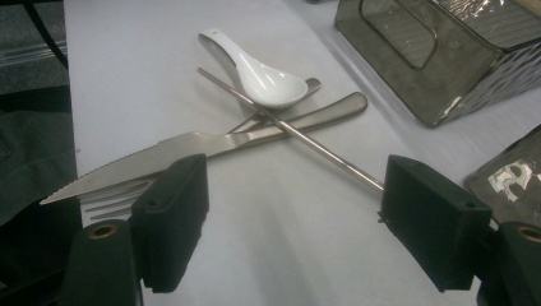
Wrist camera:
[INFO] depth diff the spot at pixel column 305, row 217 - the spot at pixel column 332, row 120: -3.8 cm
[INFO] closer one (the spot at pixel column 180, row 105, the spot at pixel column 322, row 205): The spot at pixel column 322, row 205
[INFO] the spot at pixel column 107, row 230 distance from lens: 6.5 cm
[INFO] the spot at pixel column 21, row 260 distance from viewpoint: 19.0 cm
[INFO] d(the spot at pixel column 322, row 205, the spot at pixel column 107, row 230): 13.7 cm
